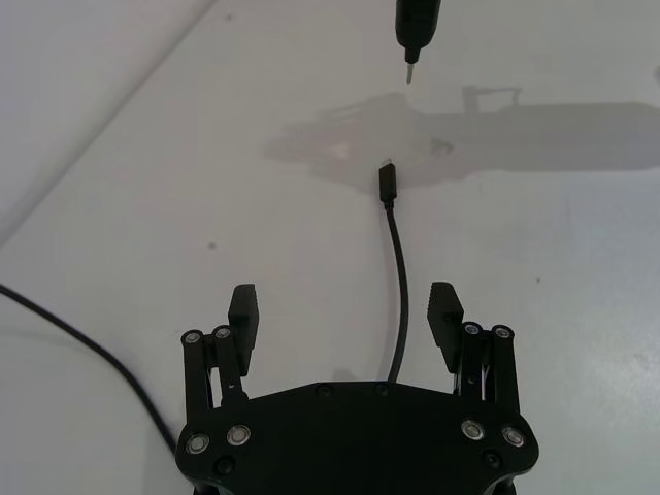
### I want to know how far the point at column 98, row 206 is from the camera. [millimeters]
That's 329 mm.

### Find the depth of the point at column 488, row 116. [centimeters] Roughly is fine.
32 cm from the camera.

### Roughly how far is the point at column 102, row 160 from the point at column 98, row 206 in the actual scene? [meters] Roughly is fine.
0.05 m or so.

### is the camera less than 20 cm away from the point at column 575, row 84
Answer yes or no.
No

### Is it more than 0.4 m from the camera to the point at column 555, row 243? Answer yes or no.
No

